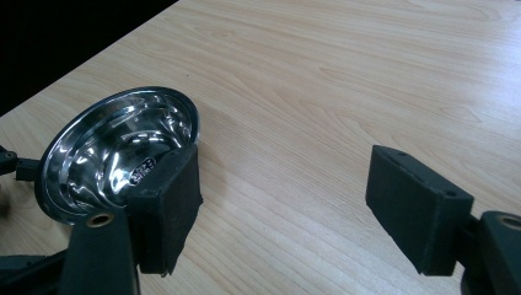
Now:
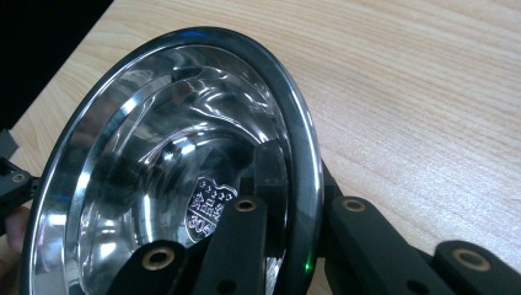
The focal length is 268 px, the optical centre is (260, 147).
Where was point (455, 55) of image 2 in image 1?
[266, 120]
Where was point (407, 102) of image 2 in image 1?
[243, 138]
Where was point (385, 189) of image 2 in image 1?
[225, 174]
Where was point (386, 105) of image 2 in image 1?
[234, 138]
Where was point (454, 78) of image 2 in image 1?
[263, 129]
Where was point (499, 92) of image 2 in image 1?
[277, 136]
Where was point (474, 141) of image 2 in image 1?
[264, 155]
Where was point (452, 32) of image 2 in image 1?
[267, 111]
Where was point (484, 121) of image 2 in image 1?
[269, 147]
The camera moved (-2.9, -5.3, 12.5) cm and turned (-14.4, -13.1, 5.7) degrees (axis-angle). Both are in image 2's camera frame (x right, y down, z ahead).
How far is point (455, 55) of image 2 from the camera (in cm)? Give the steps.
Same point in image 1: (266, 120)
Lens distortion: small
Without the rotation = (266, 120) rotated by (14.4, 13.1, -5.7) degrees = (325, 43)
Parallax in x = 325 − 455 = -130 px
Pixels from centre = 325 − 260 = 65 px
Depth = (focal length × move right − pixels from centre × move ahead) / parallax = (268 × (-2.9) − 65 × 12.5) / (-130) = (-777.2 − 812.5) / (-130) = -1589.7 / (-130) = 12.2 cm
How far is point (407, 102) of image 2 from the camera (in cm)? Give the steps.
Same point in image 1: (243, 138)
Lens distortion: small
Without the rotation = (243, 138) rotated by (14.4, 13.1, -5.7) degrees = (301, 66)
Parallax in x = 301 − 407 = -106 px
Pixels from centre = 301 − 260 = 41 px
Depth = (focal length × move right − pixels from centre × move ahead) / parallax = (268 × (-2.9) − 41 × 12.5) / (-106) = (-777.2 − 512.5) / (-106) = -1289.7 / (-106) = 12.2 cm
